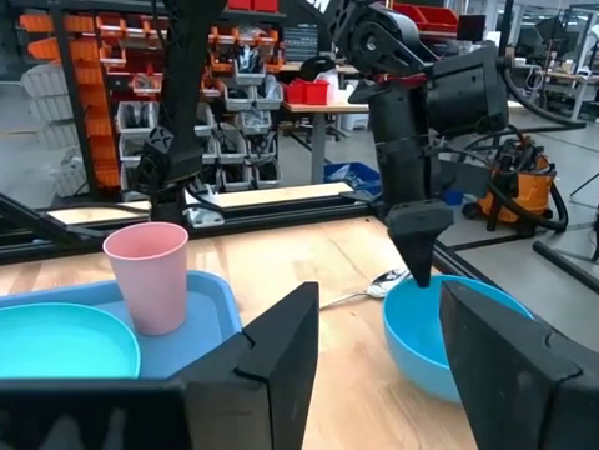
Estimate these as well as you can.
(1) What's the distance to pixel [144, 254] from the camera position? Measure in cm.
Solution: 47.0 centimeters.
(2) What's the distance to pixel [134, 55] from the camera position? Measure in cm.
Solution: 217.9 centimeters.
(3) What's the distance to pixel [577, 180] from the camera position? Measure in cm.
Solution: 336.7 centimeters.
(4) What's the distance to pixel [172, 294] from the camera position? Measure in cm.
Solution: 44.8 centimeters.
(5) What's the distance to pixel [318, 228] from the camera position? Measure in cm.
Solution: 71.3 centimeters.
